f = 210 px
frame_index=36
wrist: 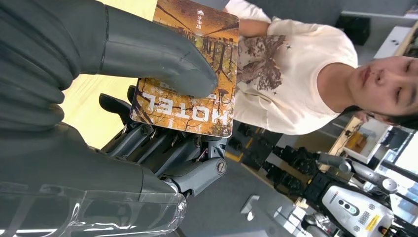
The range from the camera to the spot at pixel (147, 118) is 115 mm.
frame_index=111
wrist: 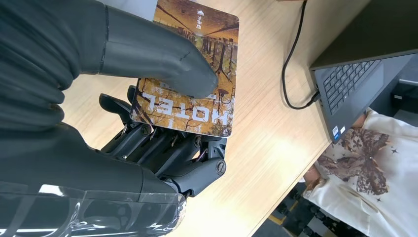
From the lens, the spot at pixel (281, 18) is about 321 mm away.
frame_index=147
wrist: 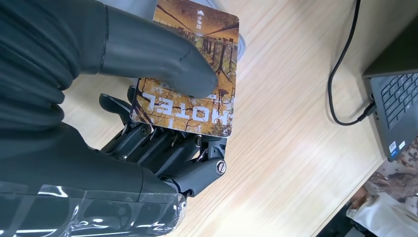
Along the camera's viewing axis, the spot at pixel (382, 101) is 338 mm out.
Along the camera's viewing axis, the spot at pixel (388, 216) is 651 mm out.
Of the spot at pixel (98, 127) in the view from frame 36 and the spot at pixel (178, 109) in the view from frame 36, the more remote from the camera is the spot at pixel (98, 127) in the view from frame 36.
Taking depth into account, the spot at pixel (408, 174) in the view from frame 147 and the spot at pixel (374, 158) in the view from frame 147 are 364 mm apart.
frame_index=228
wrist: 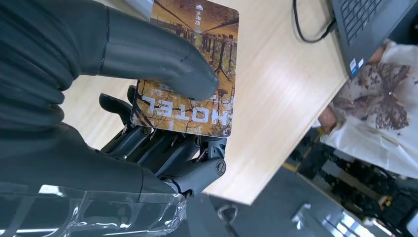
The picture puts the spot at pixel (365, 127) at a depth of 728 mm.
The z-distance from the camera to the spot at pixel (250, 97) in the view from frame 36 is 802 mm.
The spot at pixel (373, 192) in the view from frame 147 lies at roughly 692 mm from the camera.
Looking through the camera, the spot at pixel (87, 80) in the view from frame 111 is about 221 mm away.
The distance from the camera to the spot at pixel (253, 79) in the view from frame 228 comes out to 346 mm.
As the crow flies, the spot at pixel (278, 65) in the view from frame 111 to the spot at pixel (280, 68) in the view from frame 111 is 9 mm.
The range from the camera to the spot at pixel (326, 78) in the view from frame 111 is 406 mm.
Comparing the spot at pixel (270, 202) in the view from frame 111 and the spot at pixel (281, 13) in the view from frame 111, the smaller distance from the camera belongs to the spot at pixel (281, 13) in the view from frame 111.
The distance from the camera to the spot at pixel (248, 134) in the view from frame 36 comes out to 2375 mm.
